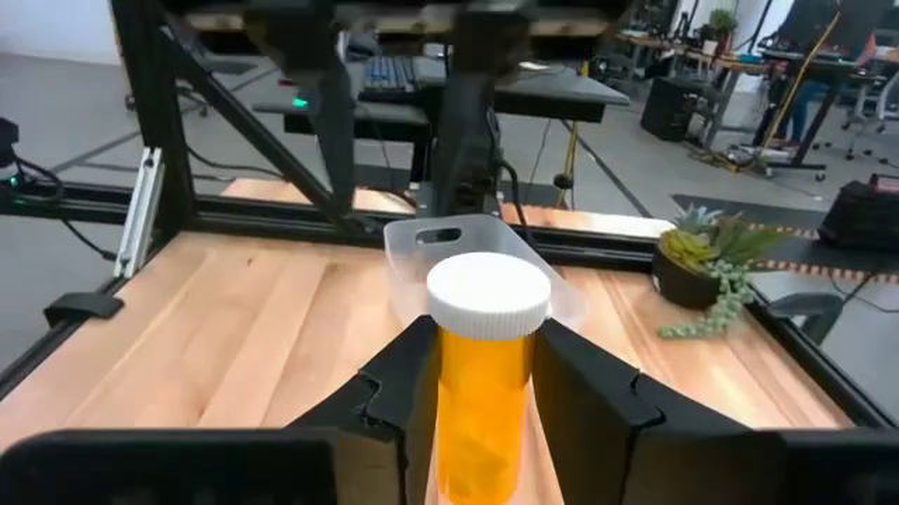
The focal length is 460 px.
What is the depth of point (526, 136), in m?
3.263
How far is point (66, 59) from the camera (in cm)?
452.9
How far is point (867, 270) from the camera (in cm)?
255.2
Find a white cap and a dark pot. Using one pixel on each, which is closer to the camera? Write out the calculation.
White cap: pixel (488, 288), depth ~ 9.6 cm
Dark pot: pixel (691, 289), depth ~ 52.8 cm
Compare the depths: 9.6 < 52.8
Closer: white cap
